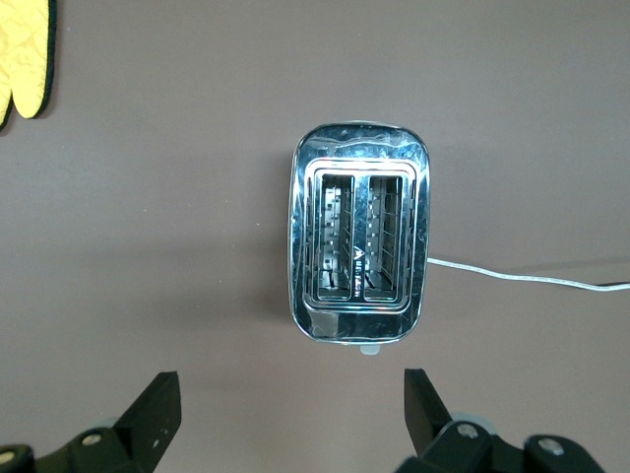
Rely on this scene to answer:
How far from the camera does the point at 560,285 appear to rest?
0.603m

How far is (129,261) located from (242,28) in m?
0.397

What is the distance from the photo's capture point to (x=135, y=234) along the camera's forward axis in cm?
59.3

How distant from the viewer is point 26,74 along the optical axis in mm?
552

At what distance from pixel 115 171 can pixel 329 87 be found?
13.82 inches

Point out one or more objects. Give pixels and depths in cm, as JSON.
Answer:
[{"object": "chrome toaster", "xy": [360, 246], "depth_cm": 41.8}]

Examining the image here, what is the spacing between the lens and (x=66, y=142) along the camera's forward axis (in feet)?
1.890

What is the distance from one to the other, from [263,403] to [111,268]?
12.89 inches

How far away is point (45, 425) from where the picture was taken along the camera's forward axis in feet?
2.070

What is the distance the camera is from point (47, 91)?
0.560m

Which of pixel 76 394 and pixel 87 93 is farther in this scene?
pixel 76 394

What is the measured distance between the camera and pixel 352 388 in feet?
2.049

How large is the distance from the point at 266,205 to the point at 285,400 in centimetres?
32.2

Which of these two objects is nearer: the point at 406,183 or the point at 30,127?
the point at 406,183

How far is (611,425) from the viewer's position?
24.81 inches

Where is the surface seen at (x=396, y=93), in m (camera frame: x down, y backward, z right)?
(-0.218, -0.571, 0.119)

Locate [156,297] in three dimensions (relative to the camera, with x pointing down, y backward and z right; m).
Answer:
(0.094, -0.606, -0.257)

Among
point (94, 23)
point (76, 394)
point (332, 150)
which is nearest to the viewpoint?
point (332, 150)
